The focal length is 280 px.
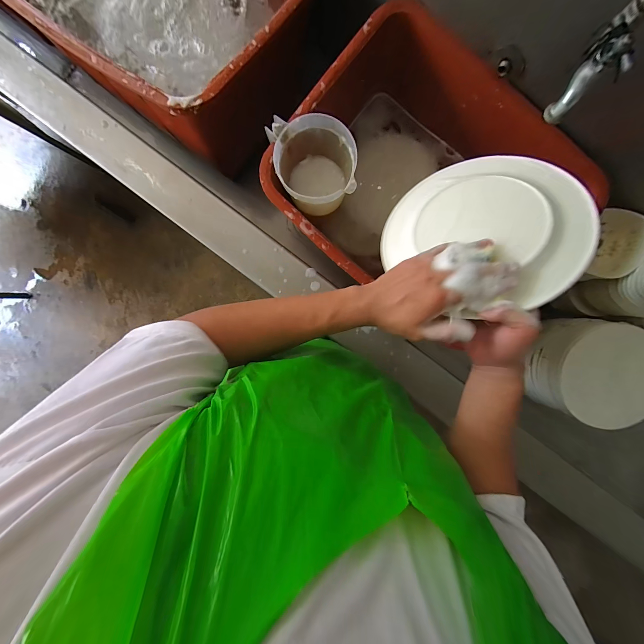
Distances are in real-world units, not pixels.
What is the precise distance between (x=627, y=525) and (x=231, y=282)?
1.513 metres

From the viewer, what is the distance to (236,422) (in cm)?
19.6

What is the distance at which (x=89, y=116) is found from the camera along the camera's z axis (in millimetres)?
602

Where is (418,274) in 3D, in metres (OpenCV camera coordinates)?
(0.114, -0.057, 0.331)

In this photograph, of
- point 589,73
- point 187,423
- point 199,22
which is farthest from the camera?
point 199,22

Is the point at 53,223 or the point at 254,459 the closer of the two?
the point at 254,459

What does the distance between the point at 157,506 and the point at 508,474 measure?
1.293 ft

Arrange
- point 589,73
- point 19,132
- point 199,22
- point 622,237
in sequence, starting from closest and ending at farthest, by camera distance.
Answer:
1. point 589,73
2. point 199,22
3. point 622,237
4. point 19,132

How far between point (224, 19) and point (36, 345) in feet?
5.648

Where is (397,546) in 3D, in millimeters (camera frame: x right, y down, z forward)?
(49, 144, 179)

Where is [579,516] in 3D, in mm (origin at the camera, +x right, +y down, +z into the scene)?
(611, 463, 662)

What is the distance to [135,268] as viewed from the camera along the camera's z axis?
4.513ft

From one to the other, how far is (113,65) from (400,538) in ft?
2.462

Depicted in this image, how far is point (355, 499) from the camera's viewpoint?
0.606ft

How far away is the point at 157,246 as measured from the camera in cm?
135.7

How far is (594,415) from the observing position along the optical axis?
63.4 cm

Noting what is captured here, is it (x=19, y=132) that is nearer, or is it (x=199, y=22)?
(x=199, y=22)

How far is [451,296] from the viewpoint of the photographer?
12.36 inches

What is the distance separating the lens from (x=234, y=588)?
0.430ft

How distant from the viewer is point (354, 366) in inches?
16.14

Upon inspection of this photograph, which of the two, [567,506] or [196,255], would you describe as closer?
[567,506]

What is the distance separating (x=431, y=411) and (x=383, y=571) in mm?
501

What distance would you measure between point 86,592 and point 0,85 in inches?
40.48
